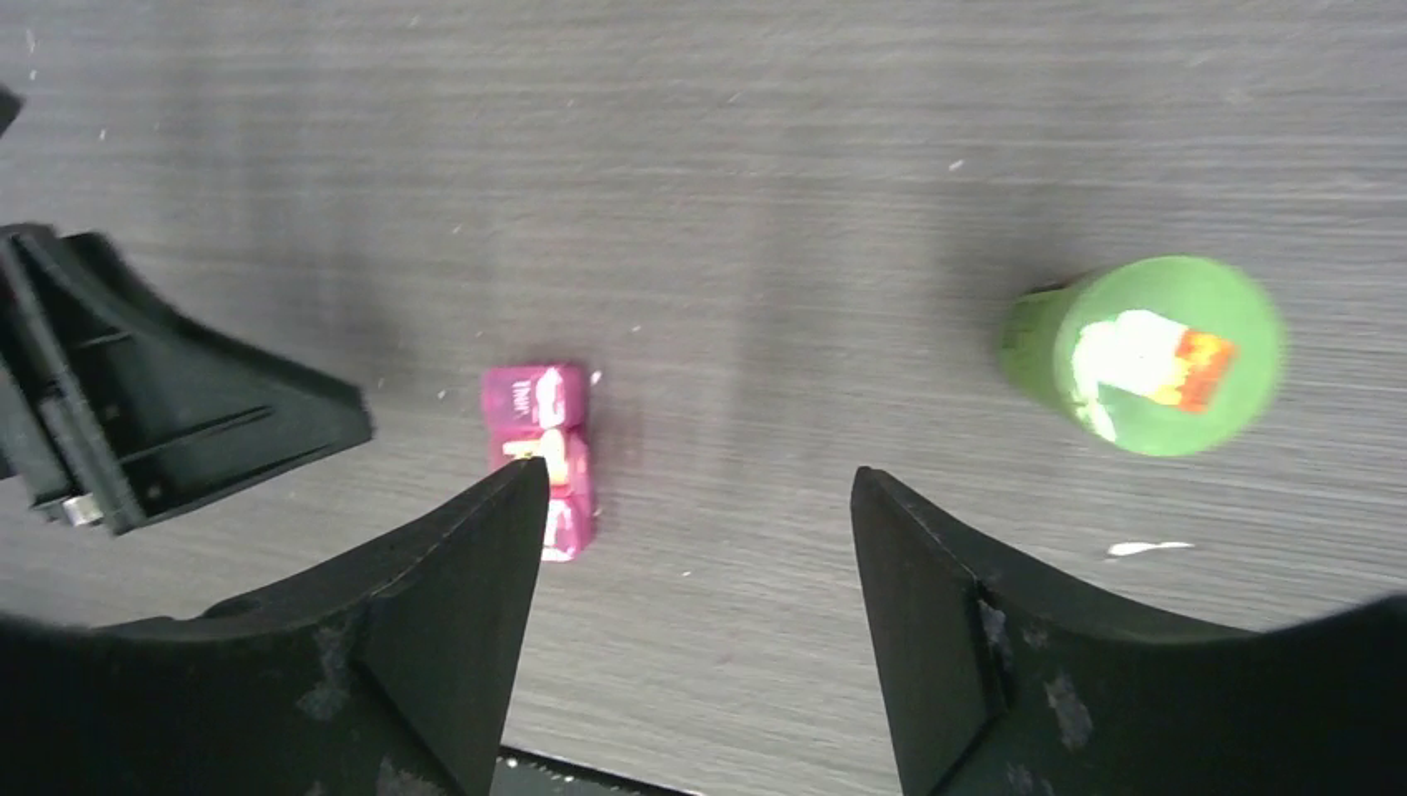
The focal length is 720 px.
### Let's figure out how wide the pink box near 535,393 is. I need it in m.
Edge to edge, the pink box near 535,393 spans 0.027 m.

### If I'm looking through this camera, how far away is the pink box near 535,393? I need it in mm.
The z-distance from the camera to the pink box near 535,393 is 306 mm.

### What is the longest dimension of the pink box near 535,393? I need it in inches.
The longest measurement of the pink box near 535,393 is around 1.8 in.

